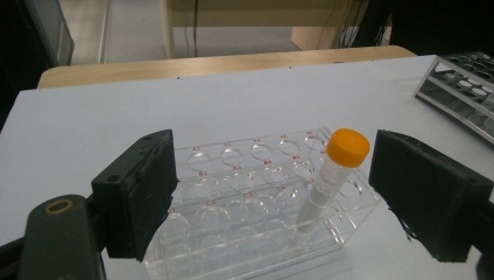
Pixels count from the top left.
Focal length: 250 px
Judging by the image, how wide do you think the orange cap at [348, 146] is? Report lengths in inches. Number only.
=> 0.7
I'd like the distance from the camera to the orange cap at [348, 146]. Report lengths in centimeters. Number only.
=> 13.3
